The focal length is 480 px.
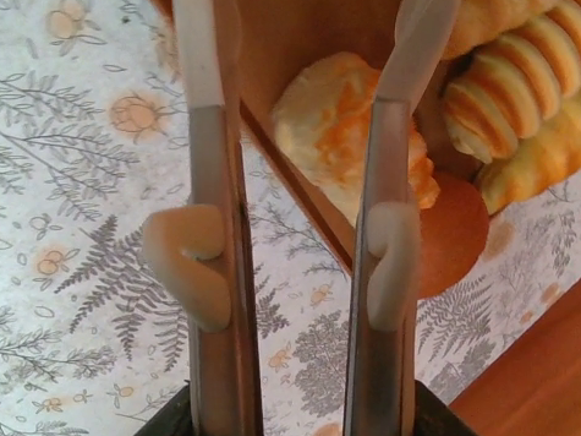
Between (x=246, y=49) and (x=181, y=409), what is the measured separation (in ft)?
0.593

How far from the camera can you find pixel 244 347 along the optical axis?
0.080 m

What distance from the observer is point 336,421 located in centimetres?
44.0

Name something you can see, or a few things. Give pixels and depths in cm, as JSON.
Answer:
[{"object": "pale oval bun", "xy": [345, 131], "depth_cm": 21.7}]

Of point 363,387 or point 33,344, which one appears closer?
point 363,387

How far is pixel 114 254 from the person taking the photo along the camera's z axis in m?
0.240

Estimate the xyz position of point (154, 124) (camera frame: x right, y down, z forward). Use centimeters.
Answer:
(-6.2, -4.2, 22.0)

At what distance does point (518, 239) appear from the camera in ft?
1.458

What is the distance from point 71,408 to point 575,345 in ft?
1.862

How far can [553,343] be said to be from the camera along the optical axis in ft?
1.917

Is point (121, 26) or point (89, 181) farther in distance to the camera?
point (89, 181)

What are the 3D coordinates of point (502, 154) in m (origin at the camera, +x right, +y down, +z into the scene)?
(0.131, -0.039, 0.297)

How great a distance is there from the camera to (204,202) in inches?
3.44

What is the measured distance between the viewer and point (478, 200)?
31.2cm

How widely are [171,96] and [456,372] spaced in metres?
0.448

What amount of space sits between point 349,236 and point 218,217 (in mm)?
236

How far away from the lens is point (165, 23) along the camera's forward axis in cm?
20.2

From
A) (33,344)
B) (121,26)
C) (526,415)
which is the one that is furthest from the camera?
(526,415)
